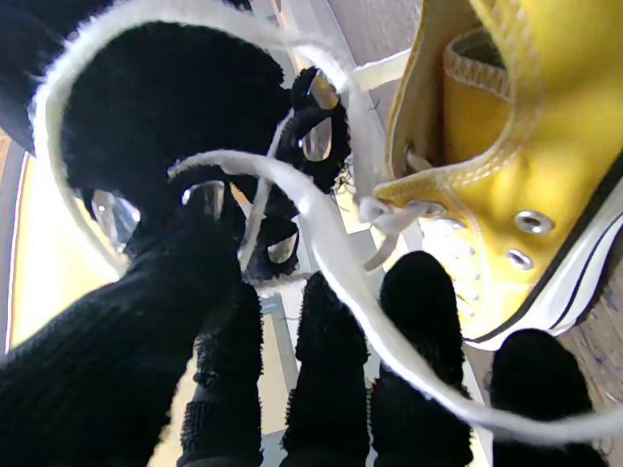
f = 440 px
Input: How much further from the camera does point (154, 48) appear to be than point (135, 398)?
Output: 5.7 cm
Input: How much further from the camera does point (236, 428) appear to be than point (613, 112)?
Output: 3.6 cm
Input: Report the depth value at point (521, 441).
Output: 8.7 cm
